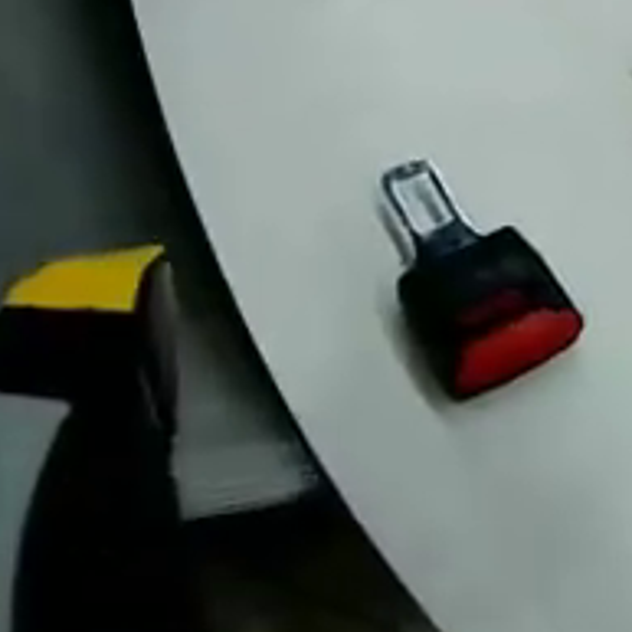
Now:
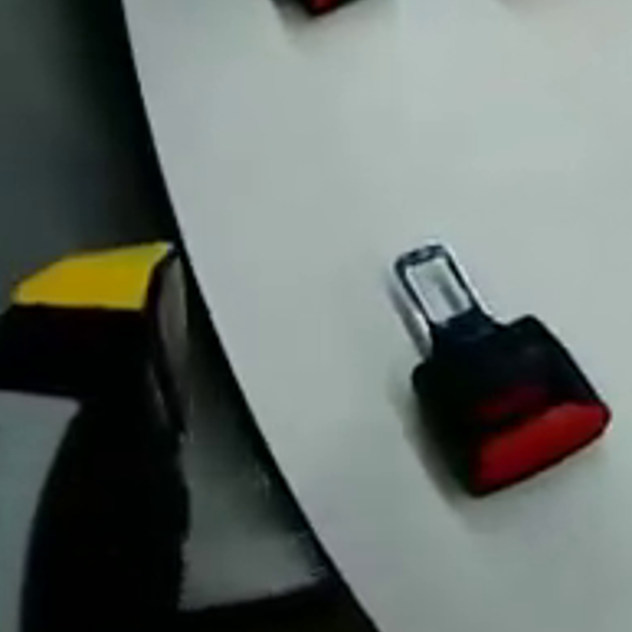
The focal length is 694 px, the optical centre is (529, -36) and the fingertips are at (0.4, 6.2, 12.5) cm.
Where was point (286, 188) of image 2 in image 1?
[278, 112]
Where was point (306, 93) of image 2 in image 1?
[293, 20]
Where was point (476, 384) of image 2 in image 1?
[458, 293]
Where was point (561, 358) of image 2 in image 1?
[538, 268]
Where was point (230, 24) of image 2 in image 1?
out of view
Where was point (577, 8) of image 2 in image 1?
out of view
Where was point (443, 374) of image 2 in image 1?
[426, 284]
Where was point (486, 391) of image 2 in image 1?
[467, 299]
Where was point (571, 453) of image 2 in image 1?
[548, 358]
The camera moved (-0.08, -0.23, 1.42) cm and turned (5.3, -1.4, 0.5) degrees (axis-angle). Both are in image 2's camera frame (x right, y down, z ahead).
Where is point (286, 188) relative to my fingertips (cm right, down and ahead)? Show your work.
Match in image 1: (278, 112)
Lens distortion: too large to triangulate
Depth by eye ~ 25.2 cm
Right of the camera ~ -9.6 cm
Down from the camera ~ 8.8 cm
From the fingertips = (right, down, depth) - fingertips = (-9.6, 8.8, 25.2) - (0.4, 6.2, 12.5) = (-10.0, 2.6, 12.7) cm
Between the fingers? no
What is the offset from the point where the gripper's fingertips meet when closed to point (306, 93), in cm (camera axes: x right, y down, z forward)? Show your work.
Match in image 1: (293, 20)
Lens distortion: small
With the camera's turn undone = (293, 20) rotated by (-5.3, 1.4, -0.5) degrees = (310, 87)
Parallax in y = 87 - 93 = -6 px, too small to triangulate
Depth by eye ~ 29.1 cm
Right of the camera ~ -9.8 cm
Down from the camera ~ 5.7 cm
From the fingertips = (right, down, depth) - fingertips = (-9.8, 5.7, 29.1) - (0.4, 6.2, 12.5) = (-10.2, -0.5, 16.6) cm
Between the fingers? no
